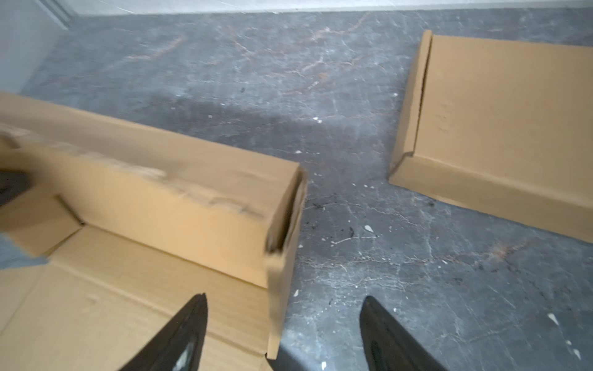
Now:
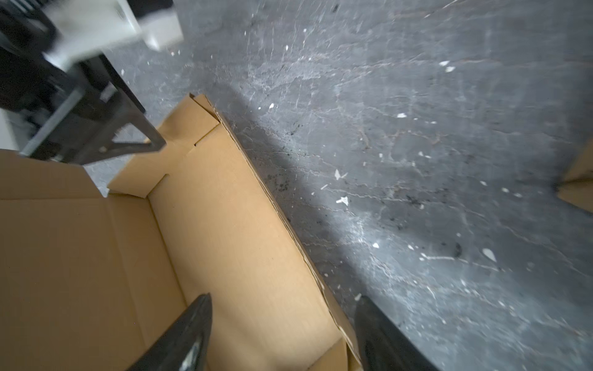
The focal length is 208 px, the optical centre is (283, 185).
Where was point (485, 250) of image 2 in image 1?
[365, 227]
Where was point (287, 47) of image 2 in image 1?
[210, 116]
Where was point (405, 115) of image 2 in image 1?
[300, 151]
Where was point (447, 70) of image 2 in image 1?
[318, 122]
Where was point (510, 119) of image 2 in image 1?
[356, 145]
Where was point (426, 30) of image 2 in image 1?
[301, 100]
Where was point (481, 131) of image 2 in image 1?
[345, 154]
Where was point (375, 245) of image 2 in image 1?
[300, 246]
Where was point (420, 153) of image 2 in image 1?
[314, 173]
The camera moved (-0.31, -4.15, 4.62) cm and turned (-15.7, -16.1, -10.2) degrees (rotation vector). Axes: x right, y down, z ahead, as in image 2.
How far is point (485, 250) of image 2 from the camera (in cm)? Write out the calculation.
Match in image 1: (365, 227)
Lens distortion: small
Corrected for the turn = (365, 227) rotated by (15.7, 16.1, 10.2) degrees = (434, 193)
Disparity in y = 193 - 250 = -57 px
Pixels from centre = 193 - 185 = 8 px
Depth = (focal length * move down - pixels from centre * move ahead) / disparity = (208 * (-4.15) - 8 * 4.62) / (-57) = (-863.2 - 36.96) / (-57) = -900.16 / (-57) = 15.8 cm
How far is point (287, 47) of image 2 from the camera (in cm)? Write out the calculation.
Match in image 1: (210, 116)
Lens distortion: small, but non-square pixels can throw off triangulation
Depth by eye ≈ 25.0 cm
